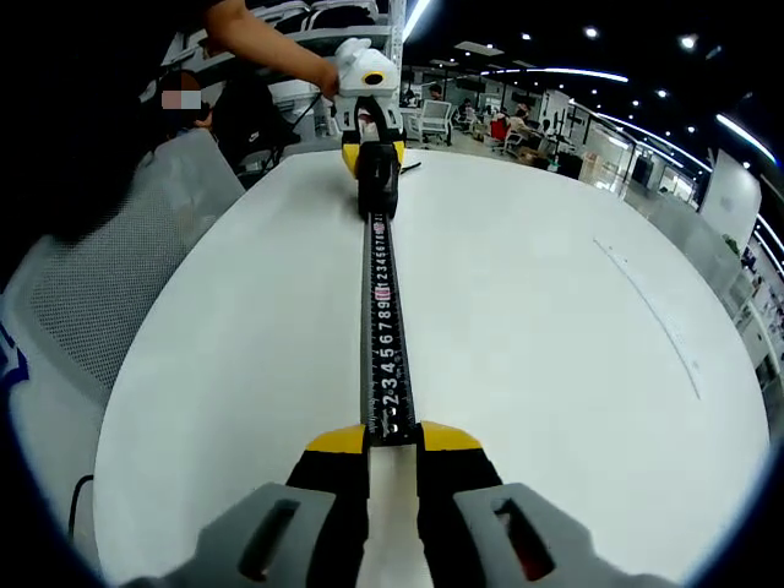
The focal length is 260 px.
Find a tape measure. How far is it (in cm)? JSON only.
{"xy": [390, 419], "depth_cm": 11.9}
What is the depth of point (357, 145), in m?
0.288
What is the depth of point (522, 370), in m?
0.160
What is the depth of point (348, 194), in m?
0.350
